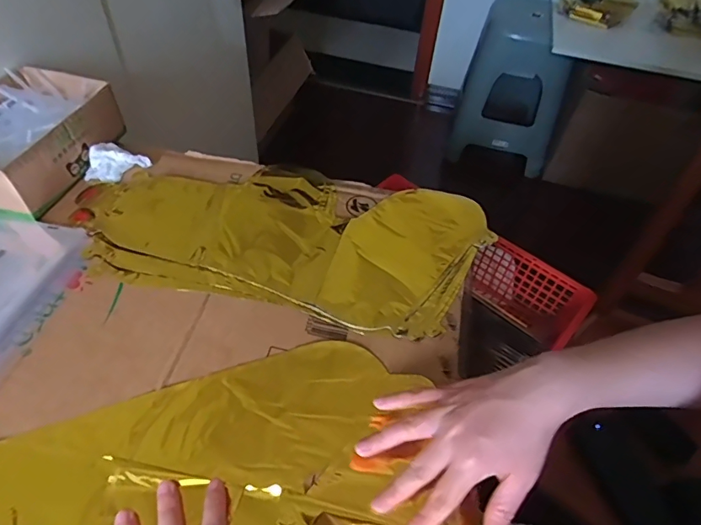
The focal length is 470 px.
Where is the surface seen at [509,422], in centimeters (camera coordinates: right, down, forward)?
(11.2, 11.3, 33.4)

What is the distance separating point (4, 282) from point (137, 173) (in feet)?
0.608

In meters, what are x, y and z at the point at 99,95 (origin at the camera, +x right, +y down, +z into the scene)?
(-0.301, -0.201, 0.569)

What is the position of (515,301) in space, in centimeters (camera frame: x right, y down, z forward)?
(34.0, 8.1, 97.8)

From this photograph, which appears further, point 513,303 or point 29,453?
point 513,303

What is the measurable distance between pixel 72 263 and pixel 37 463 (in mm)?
202

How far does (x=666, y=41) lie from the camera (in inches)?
68.24

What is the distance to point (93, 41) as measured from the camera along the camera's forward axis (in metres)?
0.704

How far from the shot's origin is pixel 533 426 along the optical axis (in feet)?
1.085

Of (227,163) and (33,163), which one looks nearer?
(33,163)

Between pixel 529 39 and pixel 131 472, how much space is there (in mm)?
1737

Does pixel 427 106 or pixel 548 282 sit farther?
pixel 427 106

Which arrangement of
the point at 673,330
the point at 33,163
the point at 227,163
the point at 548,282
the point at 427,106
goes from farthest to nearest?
1. the point at 427,106
2. the point at 548,282
3. the point at 227,163
4. the point at 33,163
5. the point at 673,330

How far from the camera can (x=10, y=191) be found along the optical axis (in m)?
0.483

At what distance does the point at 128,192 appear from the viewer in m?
0.545

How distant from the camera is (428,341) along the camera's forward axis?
0.450m

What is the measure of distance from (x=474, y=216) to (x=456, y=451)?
0.988 feet

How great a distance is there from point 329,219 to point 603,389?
1.033 feet

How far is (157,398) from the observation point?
391 millimetres

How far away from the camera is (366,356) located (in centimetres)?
43.2

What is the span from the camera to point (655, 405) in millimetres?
380

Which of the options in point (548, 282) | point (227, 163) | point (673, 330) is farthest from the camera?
point (548, 282)

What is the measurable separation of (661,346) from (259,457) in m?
0.337
